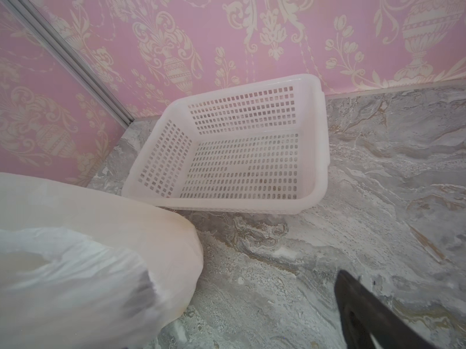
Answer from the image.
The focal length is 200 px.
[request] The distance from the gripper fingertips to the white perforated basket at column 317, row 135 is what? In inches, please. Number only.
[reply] 9.4
